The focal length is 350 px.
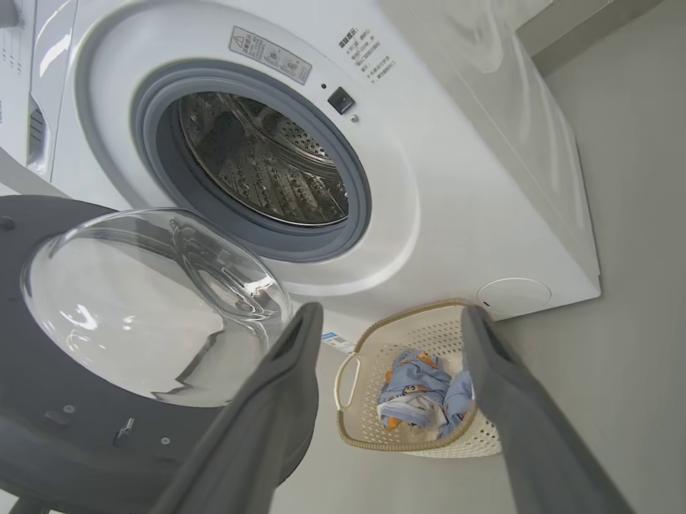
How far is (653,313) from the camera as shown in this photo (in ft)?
1.379

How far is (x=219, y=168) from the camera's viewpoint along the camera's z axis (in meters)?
0.594

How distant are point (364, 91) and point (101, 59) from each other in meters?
0.300

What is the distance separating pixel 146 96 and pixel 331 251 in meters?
0.313

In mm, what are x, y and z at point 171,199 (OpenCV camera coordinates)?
(-257, -87, 565)

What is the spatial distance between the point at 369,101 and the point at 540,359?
44.3 cm

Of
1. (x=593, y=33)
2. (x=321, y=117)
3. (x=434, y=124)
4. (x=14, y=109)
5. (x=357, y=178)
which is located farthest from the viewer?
(x=593, y=33)

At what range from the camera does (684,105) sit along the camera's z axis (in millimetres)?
552

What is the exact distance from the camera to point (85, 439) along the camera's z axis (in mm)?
290

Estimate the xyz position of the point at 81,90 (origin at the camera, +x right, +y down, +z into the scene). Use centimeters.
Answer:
(-31.1, -19.9, 44.4)

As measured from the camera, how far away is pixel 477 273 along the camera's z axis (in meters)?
0.493

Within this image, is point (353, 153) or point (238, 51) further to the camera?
point (353, 153)

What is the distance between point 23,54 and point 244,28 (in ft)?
0.943

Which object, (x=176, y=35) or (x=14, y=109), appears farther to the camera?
(x=14, y=109)

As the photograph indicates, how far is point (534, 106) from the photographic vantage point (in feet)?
1.743

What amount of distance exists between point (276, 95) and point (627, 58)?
85.9 centimetres

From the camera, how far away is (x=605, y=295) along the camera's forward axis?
1.589 ft

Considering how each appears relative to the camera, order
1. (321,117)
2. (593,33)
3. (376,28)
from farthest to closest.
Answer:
1. (593,33)
2. (321,117)
3. (376,28)

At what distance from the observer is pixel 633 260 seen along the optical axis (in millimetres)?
478

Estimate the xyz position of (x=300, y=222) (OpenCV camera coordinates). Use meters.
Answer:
(-0.070, -0.059, 0.616)

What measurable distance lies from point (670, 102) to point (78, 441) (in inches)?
37.75

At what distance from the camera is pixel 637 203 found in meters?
0.524

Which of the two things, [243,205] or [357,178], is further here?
[243,205]
